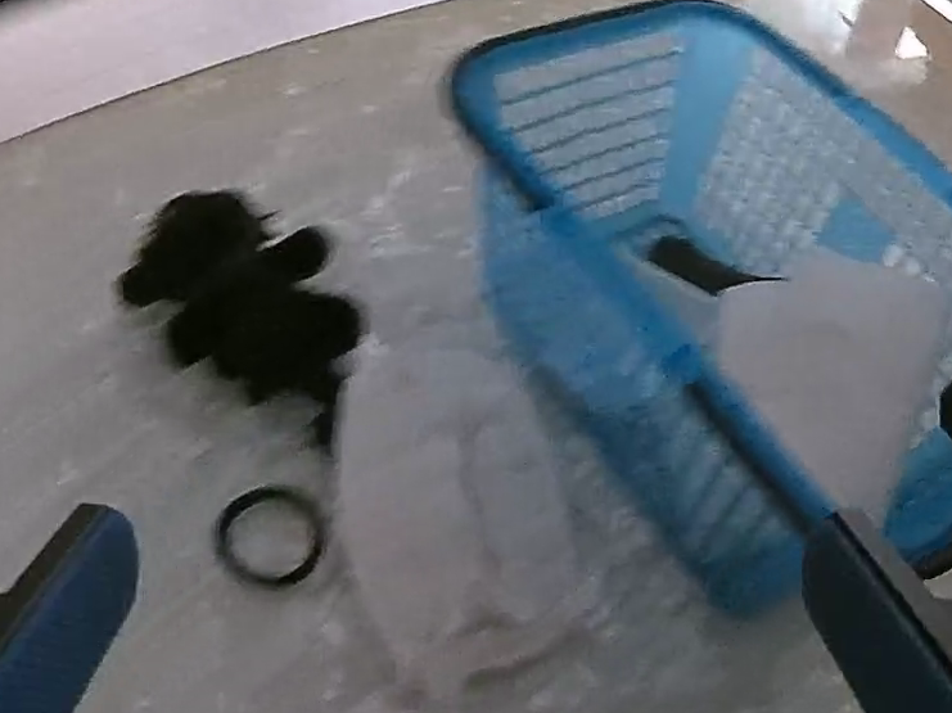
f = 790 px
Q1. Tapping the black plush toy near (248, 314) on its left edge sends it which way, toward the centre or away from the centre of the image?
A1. toward the centre

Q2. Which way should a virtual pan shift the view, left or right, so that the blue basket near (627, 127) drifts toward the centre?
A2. right

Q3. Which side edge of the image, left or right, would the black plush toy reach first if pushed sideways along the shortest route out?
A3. left

